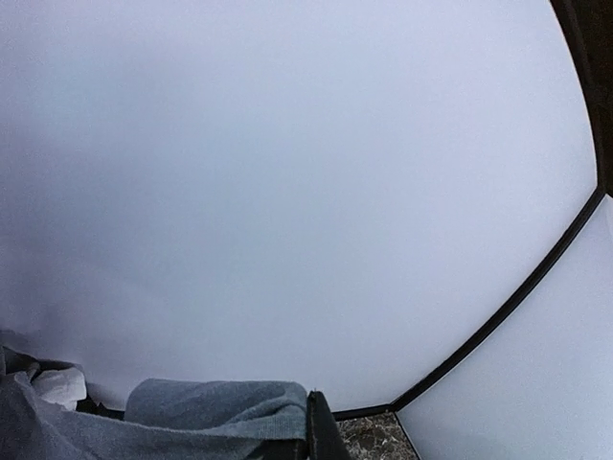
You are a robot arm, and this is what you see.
| camera-to-point at (430, 160) distance | 388 mm |
| depth at the point at (228, 92) | 262 mm |
| camera depth of the point at (382, 197) | 398 mm |
| lens-to-point at (466, 356) distance | 871 mm |
| depth at the point at (259, 311) | 444 mm |
